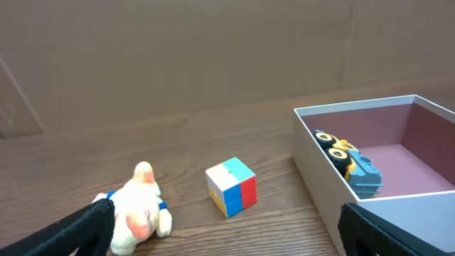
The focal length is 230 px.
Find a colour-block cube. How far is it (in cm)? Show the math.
Pixel: (231, 178)
Opposite edges: (221, 163), (244, 208)
Span in pixels = sqrt((244 - 221)**2 + (208 - 163)**2) = 51 px
True span ~ 6.6 cm
Depth = focal length * true span / span in pixels = 230 * 6.6 / 51 = 29.8 cm
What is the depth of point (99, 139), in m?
0.53
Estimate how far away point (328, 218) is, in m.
0.26
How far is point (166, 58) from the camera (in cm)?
54.0
